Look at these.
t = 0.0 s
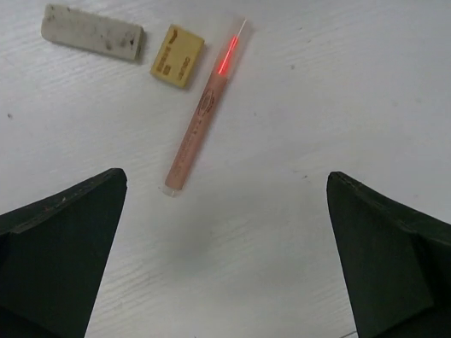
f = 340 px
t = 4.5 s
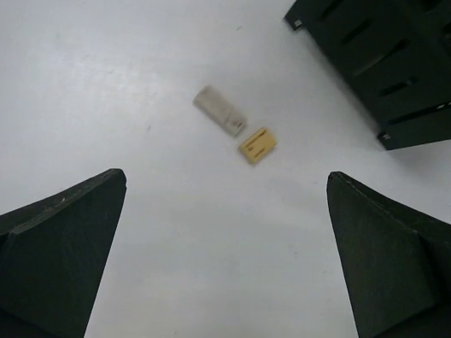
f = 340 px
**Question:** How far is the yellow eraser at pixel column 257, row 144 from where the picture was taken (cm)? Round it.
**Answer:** ~33 centimetres

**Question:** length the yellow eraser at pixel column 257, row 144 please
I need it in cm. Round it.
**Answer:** ~4 centimetres

